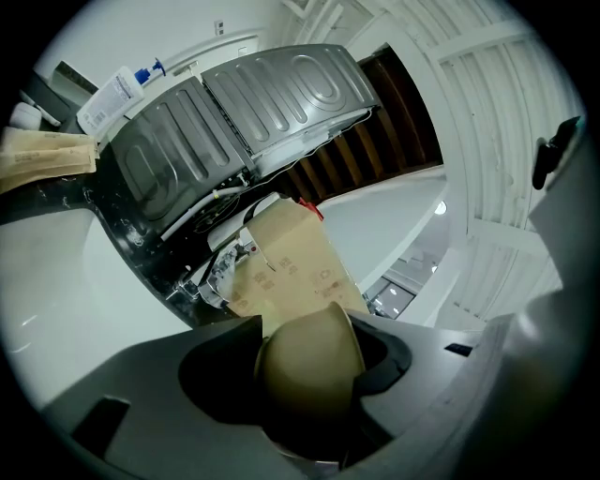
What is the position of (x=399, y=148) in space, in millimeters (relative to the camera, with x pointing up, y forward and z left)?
(974, 1183, -1075)

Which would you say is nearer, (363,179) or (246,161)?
(246,161)

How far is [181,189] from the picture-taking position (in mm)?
413

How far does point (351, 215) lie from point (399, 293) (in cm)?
464.7

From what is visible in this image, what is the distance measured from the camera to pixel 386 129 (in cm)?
108.7

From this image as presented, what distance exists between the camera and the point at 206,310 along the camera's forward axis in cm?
24.2

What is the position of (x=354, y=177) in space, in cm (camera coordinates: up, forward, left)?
(75.6, 159.8, -67.5)

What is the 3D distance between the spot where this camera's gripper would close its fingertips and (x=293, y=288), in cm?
28.2

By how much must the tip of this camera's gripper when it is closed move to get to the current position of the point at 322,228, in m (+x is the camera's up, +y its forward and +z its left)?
(0.080, 0.240, -0.047)

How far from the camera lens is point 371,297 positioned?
4.799 metres

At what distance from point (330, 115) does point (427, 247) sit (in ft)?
12.652

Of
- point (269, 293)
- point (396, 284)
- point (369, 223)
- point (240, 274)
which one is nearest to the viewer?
point (240, 274)

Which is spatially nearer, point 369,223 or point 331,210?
point 369,223

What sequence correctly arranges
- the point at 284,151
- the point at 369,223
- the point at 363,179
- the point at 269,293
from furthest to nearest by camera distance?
the point at 363,179 > the point at 369,223 > the point at 284,151 > the point at 269,293

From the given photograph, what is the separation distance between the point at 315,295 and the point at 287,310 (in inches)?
3.76

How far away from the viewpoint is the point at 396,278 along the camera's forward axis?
4530 mm

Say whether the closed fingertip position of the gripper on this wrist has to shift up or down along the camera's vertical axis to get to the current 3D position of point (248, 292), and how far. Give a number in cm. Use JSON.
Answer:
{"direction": "down", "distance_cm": 8.5}

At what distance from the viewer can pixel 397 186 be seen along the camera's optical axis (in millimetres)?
1428

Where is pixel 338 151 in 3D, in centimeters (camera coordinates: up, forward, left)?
(103.7, 148.7, -46.1)

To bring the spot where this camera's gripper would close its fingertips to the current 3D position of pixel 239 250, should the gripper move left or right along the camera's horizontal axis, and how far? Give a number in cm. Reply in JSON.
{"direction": "left", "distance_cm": 11.5}

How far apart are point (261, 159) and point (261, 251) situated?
42.6 centimetres

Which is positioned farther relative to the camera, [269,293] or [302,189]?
[302,189]

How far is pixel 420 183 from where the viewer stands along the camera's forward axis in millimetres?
1196

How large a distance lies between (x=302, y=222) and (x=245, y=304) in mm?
264

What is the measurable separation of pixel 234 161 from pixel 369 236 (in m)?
1.004

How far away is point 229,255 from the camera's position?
23.1 centimetres

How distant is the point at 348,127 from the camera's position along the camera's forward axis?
2.660 feet
